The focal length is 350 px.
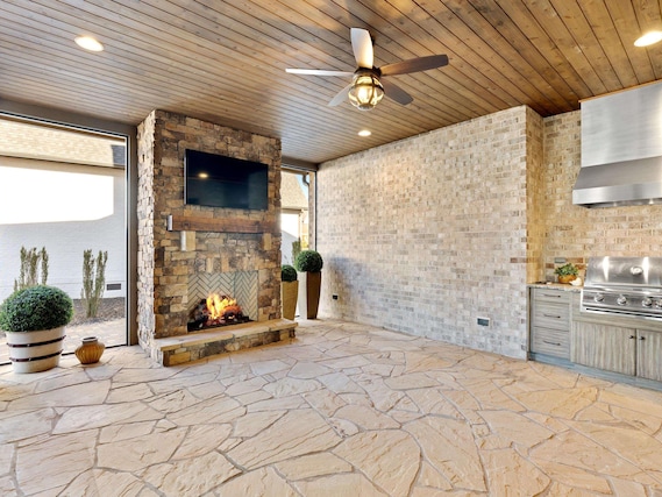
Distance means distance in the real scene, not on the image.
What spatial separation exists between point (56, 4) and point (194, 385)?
10.8 feet

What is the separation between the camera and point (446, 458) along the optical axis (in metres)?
2.25

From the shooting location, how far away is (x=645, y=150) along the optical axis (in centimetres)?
352

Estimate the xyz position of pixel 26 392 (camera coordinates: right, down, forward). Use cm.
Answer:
(-285, 135, 337)

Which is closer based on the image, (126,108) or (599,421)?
(599,421)

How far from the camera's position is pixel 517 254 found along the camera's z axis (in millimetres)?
4208

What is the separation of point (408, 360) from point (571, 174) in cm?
308

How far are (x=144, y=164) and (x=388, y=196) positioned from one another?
141 inches

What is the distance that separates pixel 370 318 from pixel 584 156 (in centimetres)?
383

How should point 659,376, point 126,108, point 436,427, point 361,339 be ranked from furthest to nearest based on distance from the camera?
1. point 361,339
2. point 126,108
3. point 659,376
4. point 436,427

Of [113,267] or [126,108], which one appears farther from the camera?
[113,267]

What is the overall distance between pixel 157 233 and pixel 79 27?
7.43 ft

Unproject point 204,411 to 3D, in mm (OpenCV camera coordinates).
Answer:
(-1060, 1369, 2967)

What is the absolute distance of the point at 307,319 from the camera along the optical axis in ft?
21.4

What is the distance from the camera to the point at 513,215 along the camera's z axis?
13.9ft

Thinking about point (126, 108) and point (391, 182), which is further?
point (391, 182)

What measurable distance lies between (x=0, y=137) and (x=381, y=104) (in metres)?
4.70

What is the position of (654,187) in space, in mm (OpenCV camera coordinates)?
(3192, -596, 3303)

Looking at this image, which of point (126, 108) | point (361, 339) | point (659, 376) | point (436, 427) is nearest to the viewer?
point (436, 427)

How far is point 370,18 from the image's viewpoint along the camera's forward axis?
2580 mm

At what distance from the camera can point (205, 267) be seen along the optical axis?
4.81m

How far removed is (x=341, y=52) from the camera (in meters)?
3.06

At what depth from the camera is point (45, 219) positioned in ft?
17.5
